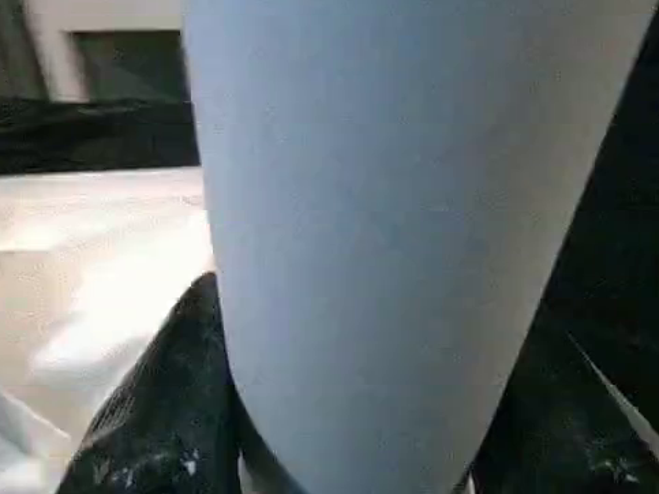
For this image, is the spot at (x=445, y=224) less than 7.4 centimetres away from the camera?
Yes.
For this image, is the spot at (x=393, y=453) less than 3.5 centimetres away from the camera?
No.
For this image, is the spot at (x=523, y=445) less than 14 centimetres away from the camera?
Yes.
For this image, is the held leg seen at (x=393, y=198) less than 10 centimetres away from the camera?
Yes.
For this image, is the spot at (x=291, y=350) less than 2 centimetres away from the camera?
No.
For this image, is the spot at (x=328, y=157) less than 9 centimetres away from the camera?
Yes.
